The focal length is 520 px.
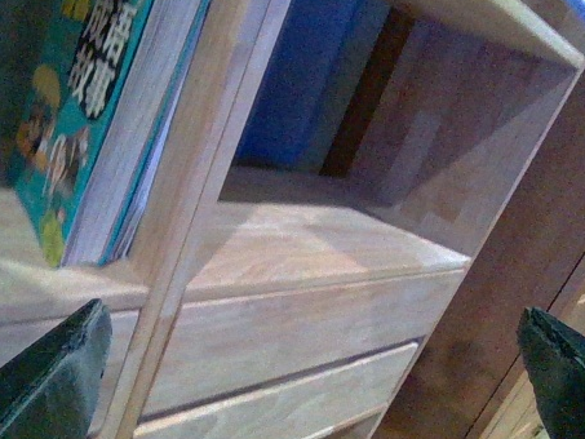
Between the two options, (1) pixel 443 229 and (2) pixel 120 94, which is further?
(1) pixel 443 229

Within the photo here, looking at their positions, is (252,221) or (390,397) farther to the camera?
(390,397)

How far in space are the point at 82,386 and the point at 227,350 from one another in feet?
1.445

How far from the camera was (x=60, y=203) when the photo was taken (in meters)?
0.380

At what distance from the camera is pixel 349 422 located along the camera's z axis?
85.0 centimetres

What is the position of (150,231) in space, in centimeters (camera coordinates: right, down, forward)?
(-11.3, 1.0, 40.3)

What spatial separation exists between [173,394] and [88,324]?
44.0 cm

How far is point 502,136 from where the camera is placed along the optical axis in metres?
0.806

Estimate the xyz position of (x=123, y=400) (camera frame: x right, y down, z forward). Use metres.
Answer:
(-0.150, 0.161, 0.450)

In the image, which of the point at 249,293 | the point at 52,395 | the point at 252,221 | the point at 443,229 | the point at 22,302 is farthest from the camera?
the point at 443,229

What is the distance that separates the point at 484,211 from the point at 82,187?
64.8 cm

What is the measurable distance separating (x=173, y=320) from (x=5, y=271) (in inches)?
5.59

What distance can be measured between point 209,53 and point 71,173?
135 millimetres

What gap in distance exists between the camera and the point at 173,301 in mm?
426

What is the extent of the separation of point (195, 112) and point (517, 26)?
16.80 inches

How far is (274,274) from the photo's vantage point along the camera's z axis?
516mm

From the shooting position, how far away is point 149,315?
1.368 ft

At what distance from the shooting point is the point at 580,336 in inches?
3.58

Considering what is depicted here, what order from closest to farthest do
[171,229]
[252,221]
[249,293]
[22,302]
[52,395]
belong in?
[52,395], [22,302], [171,229], [249,293], [252,221]

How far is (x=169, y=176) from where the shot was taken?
15.14 inches

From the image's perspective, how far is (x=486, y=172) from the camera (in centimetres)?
82.3

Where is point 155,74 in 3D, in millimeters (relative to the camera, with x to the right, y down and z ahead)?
(-95, -100, 350)

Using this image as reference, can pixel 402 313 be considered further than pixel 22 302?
Yes
